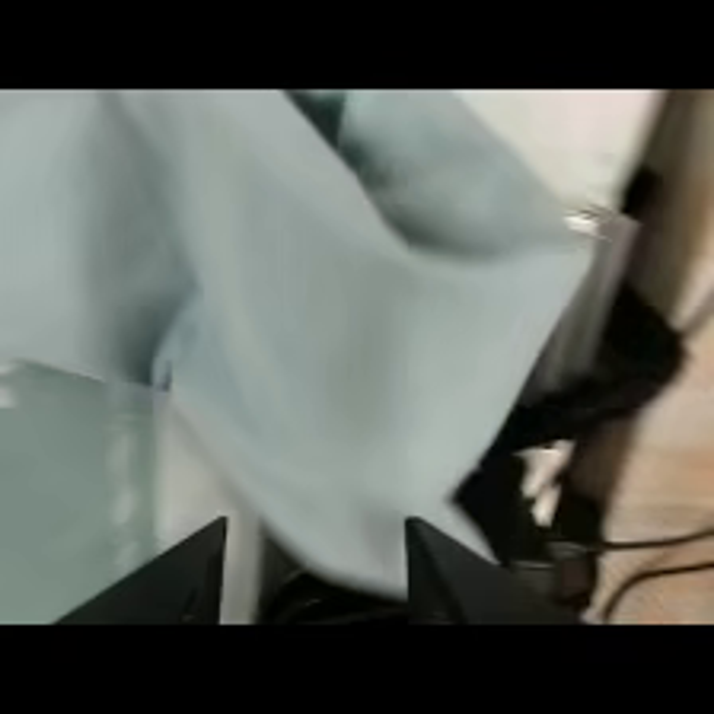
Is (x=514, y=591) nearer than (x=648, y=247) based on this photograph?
Yes

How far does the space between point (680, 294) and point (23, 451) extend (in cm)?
36.9

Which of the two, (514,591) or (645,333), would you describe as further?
(645,333)

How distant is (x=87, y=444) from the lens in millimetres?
416

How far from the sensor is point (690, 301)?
38.9 centimetres

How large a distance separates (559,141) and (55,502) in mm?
337

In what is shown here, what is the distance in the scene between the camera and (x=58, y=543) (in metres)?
0.44

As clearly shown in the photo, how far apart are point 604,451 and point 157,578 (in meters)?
0.34

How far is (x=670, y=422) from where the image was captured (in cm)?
41.7

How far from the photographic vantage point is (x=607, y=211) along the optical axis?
36.5 centimetres

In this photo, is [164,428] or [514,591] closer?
[514,591]

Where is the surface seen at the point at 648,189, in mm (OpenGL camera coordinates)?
(169, 103, -366)

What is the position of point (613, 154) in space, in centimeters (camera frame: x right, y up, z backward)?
(14.9, 11.9, -35.9)

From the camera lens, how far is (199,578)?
0.16m

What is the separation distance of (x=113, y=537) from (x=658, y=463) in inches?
12.81

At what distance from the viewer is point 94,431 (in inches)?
16.26

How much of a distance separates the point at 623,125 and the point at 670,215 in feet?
0.17

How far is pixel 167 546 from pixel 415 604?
0.942ft

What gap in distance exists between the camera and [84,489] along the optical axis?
16.82 inches

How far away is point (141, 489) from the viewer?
42.8 centimetres

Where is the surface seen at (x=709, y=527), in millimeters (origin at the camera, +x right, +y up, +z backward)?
(243, -80, -447)
